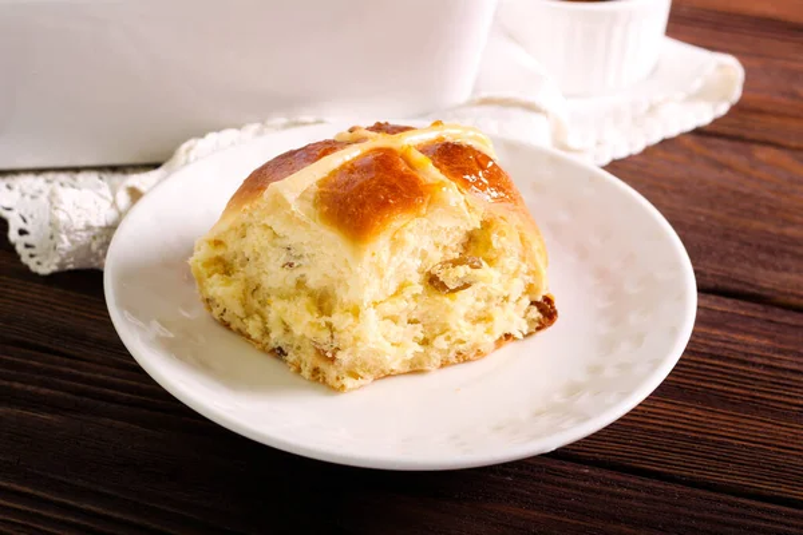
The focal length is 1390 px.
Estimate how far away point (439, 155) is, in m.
0.41
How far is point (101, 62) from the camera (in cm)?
46.5
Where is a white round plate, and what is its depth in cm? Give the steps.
Position in the image: (442, 405)
Edges: (117, 325), (691, 329)
Size in pixels = √((691 - 117)² + (329 - 325)²) = 574 px
True size ≈ 16.4 cm
Depth = focal length × true size / size in pixels = 1390 × 16.4 / 574 = 39.7 cm
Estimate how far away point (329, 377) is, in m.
0.39
